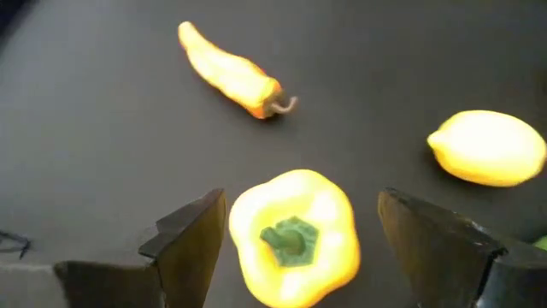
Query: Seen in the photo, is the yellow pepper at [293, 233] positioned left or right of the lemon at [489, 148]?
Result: Left
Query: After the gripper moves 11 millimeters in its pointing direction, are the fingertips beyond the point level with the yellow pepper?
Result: Nope
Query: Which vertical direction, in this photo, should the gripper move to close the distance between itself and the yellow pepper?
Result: Down
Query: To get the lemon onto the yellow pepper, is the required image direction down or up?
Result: Down
